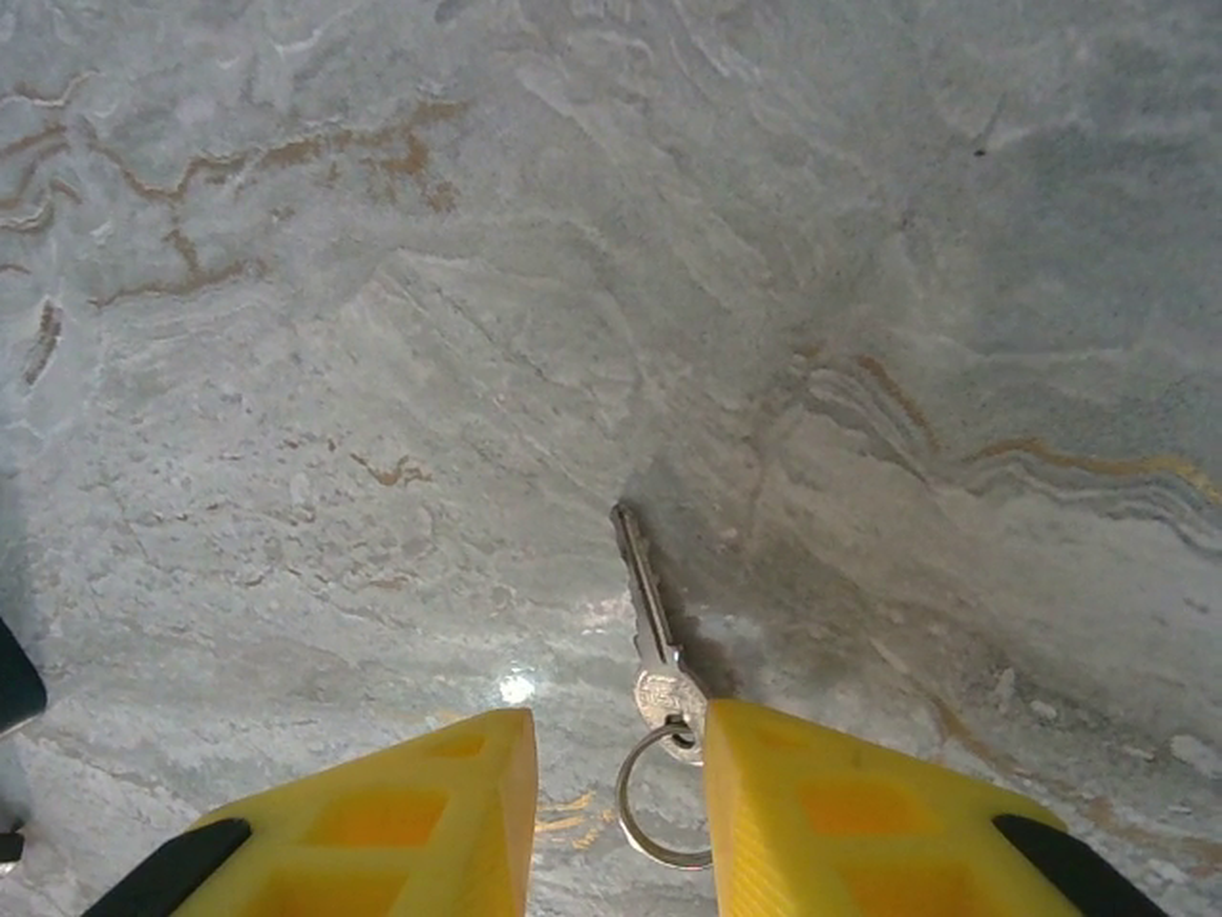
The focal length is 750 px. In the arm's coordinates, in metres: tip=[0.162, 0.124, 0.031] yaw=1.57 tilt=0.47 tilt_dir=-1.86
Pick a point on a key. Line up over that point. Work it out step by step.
Key: pixel (669, 696)
Where the gripper would land: (678, 662)
Error right in the image ≈ -0.001 m
Error up in the image ≈ -0.007 m
Image right, in the arm's axes = (cos(yaw), sin(yaw)) = (cos(1.57), sin(1.57)) = (0.001, 1.000)
Image up, in the arm's axes = (-sin(yaw), cos(yaw)) = (-1.000, 0.001)
Move = error right * image right + error up * image up = -0.001 * (0.001, 1.000) + (-0.007) * (-1.000, 0.001) = (0.007, -0.001) m
Target = tip + move = (0.162, 0.124) + (0.007, -0.001) = (0.169, 0.123) m
Distance to move = sqrt(0.007^2 + (-0.001)^2) = 0.007 m
Already lined up (within 0.02 m)? 0.007 < 0.02, so yes
